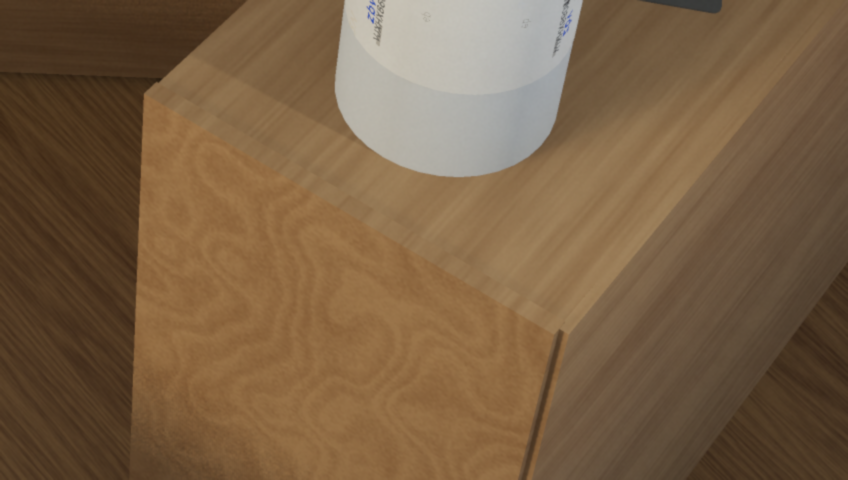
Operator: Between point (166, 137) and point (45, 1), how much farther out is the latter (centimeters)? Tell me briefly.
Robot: by 37.1 centimetres
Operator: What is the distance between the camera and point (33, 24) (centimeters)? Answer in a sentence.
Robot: That's 122.6 centimetres.
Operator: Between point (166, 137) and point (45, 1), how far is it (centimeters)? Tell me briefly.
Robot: ~39.2 centimetres
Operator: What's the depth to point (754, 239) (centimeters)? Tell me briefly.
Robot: 98.6 centimetres from the camera.
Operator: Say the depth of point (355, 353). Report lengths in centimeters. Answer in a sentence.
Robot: Its depth is about 85.9 centimetres.
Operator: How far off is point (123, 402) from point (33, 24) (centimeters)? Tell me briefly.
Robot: About 20.8 centimetres apart.
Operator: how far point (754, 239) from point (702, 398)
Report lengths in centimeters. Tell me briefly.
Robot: 10.8 centimetres
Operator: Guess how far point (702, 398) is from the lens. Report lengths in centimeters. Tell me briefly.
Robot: Depth: 107.0 centimetres.
